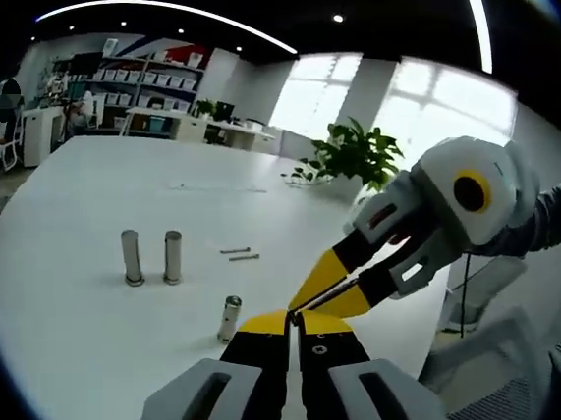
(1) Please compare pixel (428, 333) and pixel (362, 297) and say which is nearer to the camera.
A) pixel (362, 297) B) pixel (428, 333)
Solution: A
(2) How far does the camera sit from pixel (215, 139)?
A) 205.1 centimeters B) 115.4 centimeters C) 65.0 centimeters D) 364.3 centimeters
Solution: D
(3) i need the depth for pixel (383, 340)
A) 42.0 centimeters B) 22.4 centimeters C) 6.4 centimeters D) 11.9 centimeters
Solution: B
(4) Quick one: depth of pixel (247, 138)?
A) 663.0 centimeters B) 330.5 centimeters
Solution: B
